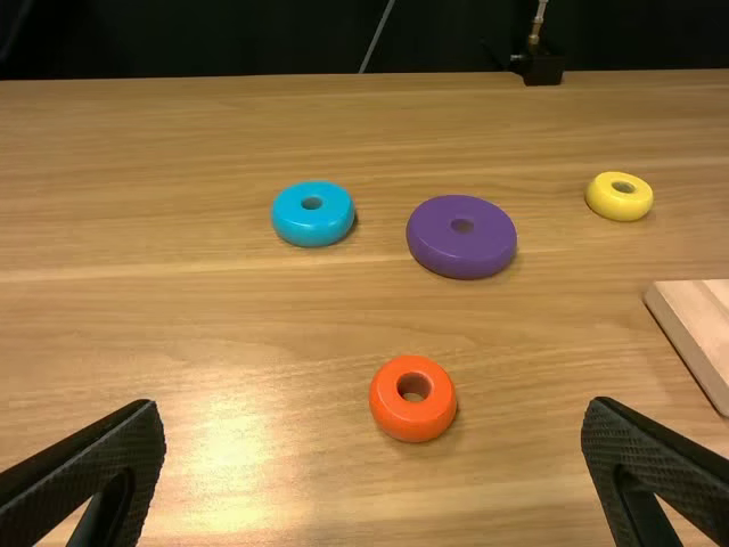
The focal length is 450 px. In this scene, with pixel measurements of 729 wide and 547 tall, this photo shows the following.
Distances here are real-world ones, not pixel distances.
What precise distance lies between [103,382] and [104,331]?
3.8 centimetres

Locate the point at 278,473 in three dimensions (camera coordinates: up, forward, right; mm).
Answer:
(-94, 205, -42)

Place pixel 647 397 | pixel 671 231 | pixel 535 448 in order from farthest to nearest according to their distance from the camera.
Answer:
pixel 671 231 > pixel 647 397 > pixel 535 448

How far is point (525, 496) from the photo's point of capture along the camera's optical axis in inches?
7.84

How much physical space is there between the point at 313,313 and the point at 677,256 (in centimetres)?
26.3

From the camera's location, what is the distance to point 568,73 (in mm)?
583

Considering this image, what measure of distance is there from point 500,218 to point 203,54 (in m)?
0.499

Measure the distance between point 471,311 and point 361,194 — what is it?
14.6cm

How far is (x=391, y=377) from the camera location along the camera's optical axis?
0.220 m

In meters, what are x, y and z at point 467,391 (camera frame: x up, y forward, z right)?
(-0.064, 0.238, 0.053)

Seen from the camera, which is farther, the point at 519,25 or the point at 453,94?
the point at 519,25

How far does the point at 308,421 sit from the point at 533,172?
0.985 ft

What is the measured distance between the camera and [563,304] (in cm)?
28.4

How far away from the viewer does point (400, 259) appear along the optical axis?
12.34 inches

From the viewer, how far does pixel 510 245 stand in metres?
0.299

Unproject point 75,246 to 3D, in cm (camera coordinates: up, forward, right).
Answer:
(1.8, 31.8, -21.1)

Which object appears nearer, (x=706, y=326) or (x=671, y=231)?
(x=706, y=326)

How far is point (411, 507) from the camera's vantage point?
195mm

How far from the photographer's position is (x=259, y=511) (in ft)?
0.633

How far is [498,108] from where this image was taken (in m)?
0.497

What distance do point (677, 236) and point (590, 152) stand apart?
0.131 meters

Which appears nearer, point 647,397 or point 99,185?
point 647,397

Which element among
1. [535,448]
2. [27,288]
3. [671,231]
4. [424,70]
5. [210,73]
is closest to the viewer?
[535,448]
